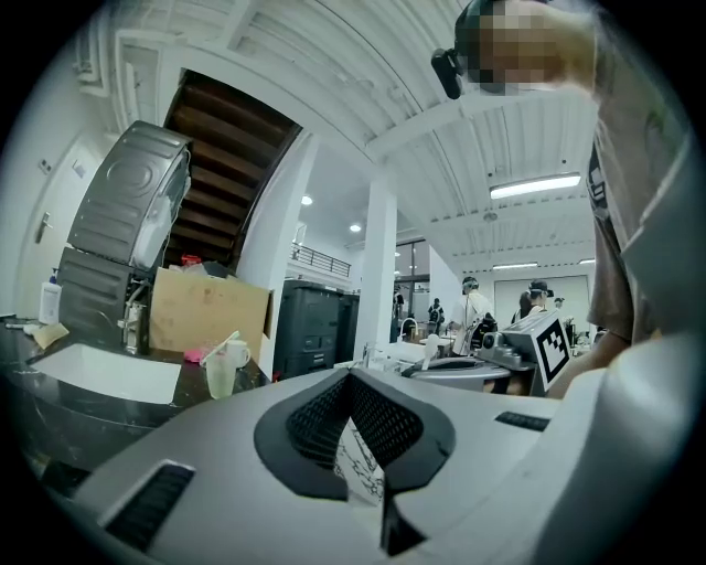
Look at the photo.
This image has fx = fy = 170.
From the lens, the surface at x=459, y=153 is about 139 cm away.
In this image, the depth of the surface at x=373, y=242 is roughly 157 cm.
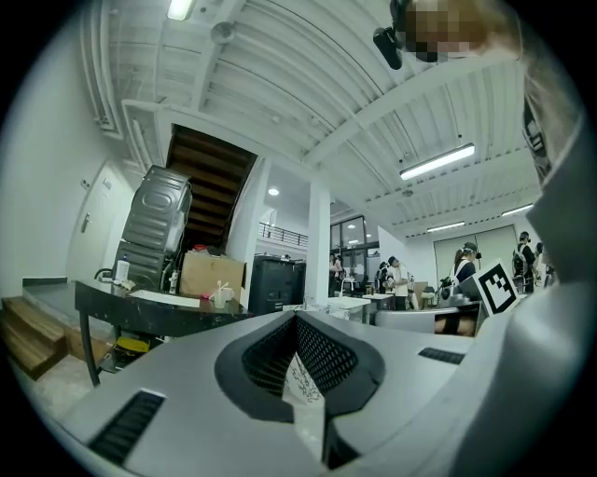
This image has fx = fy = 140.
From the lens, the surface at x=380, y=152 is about 174 cm away.
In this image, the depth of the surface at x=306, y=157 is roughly 194 cm.
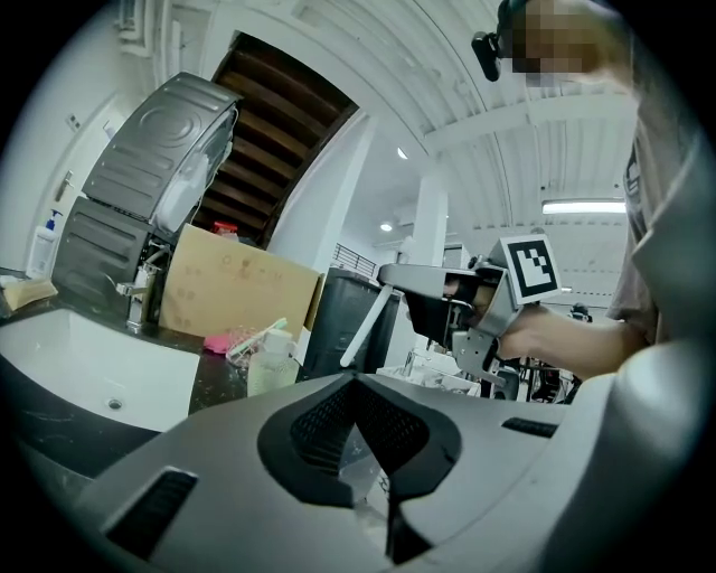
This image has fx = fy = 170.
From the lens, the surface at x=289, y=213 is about 185 cm away.
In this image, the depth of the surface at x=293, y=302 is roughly 63 cm.
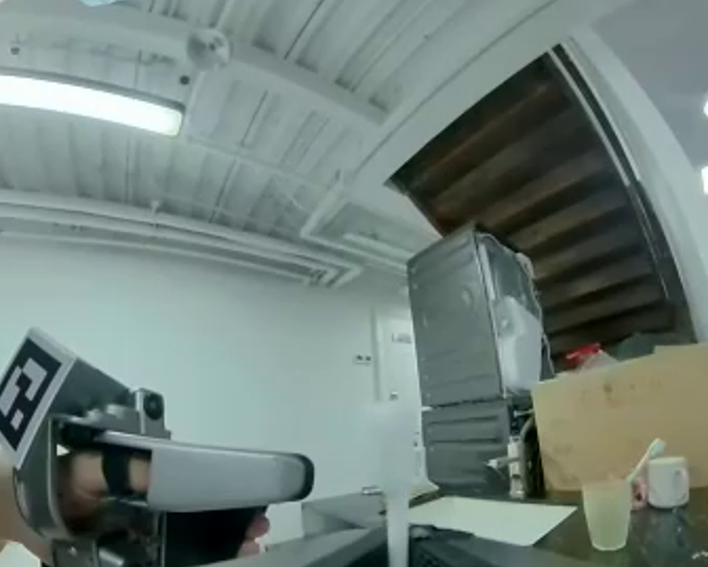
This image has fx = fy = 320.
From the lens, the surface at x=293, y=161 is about 226 cm away.
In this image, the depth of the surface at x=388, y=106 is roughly 190 cm.
